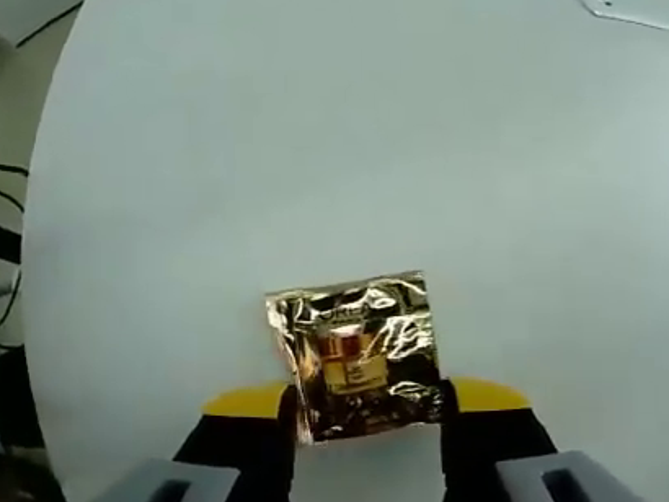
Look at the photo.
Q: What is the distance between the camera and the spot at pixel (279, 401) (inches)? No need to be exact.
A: about 4 in
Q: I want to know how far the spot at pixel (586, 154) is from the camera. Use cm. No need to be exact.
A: about 15 cm
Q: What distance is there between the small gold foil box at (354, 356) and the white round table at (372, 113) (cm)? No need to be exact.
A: about 11 cm
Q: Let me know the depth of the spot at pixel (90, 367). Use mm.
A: about 135 mm
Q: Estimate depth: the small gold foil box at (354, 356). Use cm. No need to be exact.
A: about 12 cm
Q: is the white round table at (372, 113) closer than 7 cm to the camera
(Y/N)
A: N
